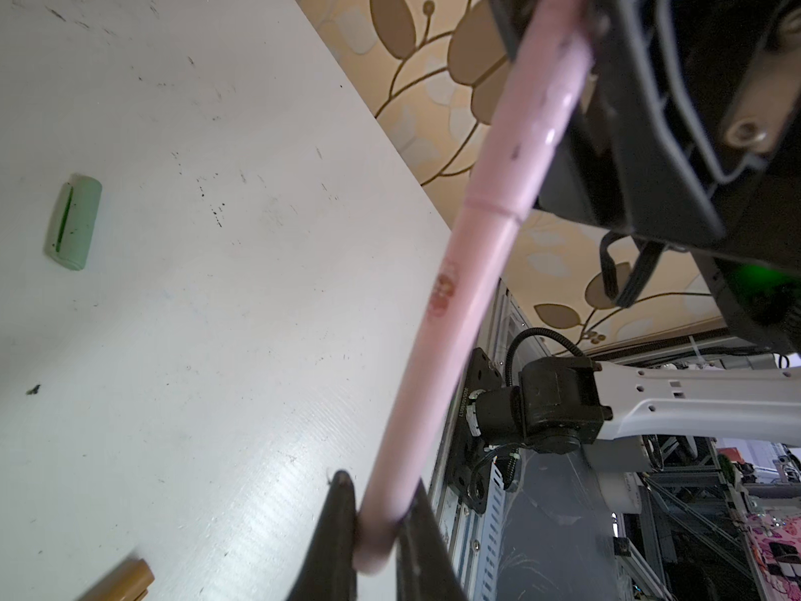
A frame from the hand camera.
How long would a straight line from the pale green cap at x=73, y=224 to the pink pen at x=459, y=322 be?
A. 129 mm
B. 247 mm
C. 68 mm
B. 247 mm
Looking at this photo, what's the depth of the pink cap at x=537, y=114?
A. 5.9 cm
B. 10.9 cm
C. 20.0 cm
A. 5.9 cm
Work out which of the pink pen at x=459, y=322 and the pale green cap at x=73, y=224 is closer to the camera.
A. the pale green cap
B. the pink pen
B. the pink pen
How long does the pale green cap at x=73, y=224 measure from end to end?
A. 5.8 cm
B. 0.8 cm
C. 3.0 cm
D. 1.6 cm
A. 5.8 cm
